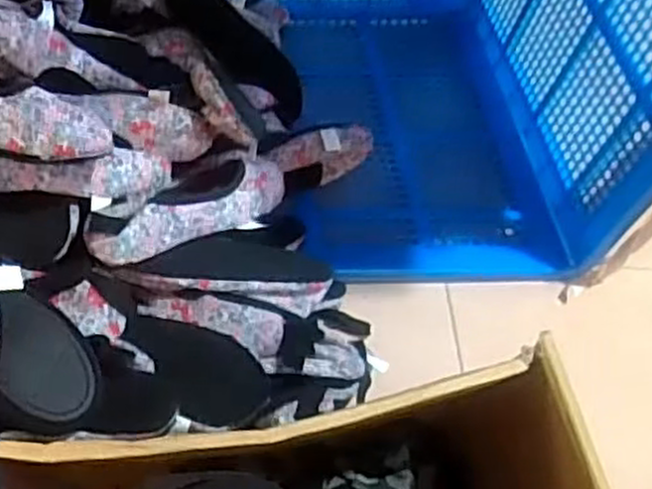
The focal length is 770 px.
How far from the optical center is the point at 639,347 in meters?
1.480

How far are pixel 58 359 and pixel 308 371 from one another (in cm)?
26.5

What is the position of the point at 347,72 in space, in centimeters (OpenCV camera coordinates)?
(2.3, -28.1, 131.9)

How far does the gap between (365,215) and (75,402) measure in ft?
1.873

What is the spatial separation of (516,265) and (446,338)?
15.4 centimetres

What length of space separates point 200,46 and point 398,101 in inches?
13.17

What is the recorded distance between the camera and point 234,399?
752mm

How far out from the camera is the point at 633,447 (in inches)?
57.00

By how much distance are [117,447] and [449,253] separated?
63.1 cm

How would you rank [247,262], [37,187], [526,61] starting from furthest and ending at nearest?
[526,61], [247,262], [37,187]

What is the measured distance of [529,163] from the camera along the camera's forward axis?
4.100ft

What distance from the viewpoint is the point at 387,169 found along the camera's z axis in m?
1.203

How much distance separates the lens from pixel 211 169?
0.842 meters

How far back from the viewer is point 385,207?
114.8 centimetres

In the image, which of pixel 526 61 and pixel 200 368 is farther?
pixel 526 61

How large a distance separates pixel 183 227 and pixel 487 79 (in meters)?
0.731

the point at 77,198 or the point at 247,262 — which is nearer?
the point at 77,198

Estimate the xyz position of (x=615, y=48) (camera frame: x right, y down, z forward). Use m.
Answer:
(0.345, -0.244, 1.078)

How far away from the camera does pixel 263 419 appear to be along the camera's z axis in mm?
744

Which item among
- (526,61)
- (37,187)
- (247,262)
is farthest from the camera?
(526,61)

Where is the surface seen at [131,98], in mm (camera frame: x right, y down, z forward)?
(-200, -148, 765)

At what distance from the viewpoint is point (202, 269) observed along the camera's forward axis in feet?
2.903

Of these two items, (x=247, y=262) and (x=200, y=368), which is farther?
(x=247, y=262)
